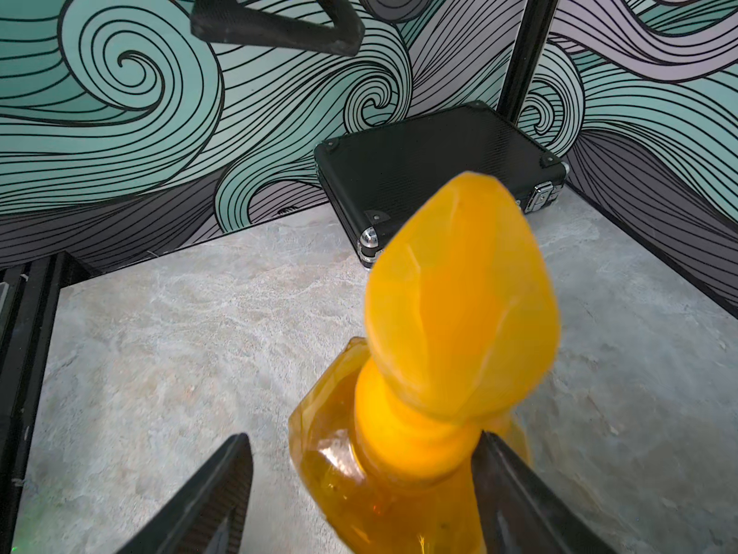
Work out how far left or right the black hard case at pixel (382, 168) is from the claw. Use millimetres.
The side offset from the fingertips to the black hard case works out to 33 millimetres to the right.

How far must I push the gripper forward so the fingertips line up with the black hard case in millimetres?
The axial distance from the jaws to the black hard case is 372 millimetres.

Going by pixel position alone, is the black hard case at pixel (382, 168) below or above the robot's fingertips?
The black hard case at pixel (382, 168) appears above the robot's fingertips in the picture.

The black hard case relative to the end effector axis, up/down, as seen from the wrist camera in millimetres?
The gripper's vertical error to the black hard case, expressed in its own frame, is 20 millimetres up.

